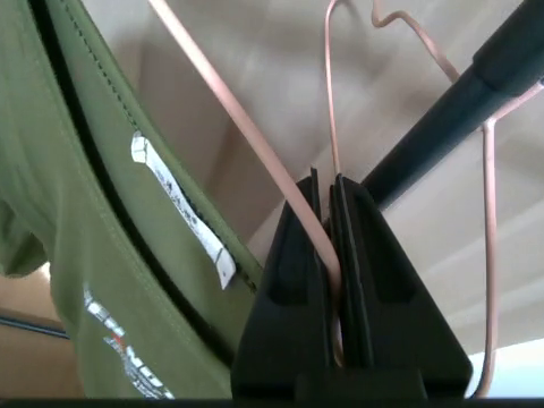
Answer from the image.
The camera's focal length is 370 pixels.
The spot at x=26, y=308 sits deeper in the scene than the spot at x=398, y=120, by 40 centimetres.
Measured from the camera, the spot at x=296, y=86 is 47 centimetres away.
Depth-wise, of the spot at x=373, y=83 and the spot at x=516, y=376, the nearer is the spot at x=373, y=83.
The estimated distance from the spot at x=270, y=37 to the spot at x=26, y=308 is 87 centimetres.
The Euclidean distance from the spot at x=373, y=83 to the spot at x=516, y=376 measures 92 centimetres.
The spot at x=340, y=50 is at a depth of 41 centimetres.
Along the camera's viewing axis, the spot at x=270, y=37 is 41 centimetres out.
